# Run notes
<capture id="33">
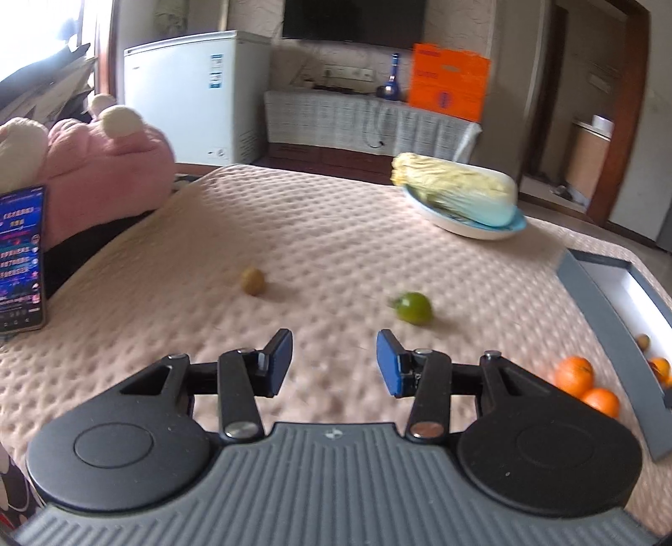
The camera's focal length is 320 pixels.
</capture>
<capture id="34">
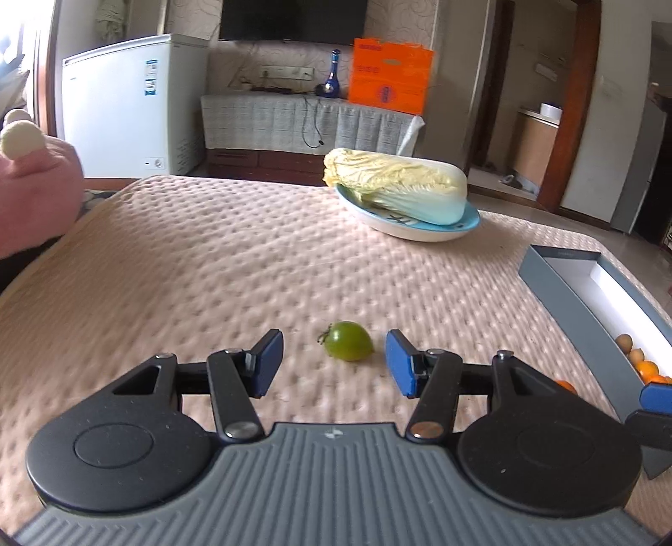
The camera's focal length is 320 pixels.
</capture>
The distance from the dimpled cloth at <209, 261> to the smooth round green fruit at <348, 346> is 6 in.
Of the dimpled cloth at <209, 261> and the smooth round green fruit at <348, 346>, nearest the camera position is the smooth round green fruit.
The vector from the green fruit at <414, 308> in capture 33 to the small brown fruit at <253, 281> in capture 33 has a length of 6 in.
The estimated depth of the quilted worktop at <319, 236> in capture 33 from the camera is 15 in.
